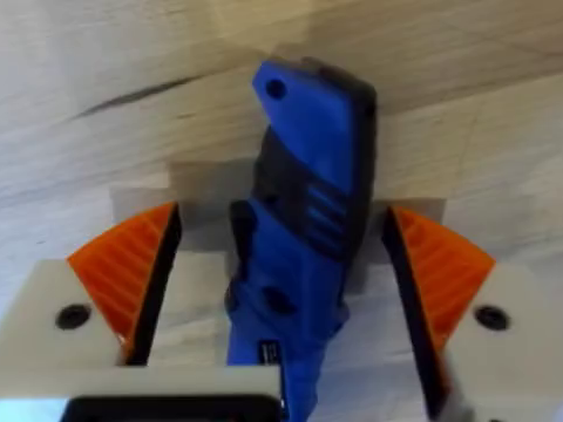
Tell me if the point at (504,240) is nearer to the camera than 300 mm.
Yep.
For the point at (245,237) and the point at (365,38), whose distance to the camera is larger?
The point at (245,237).
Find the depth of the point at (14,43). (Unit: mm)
163 mm.
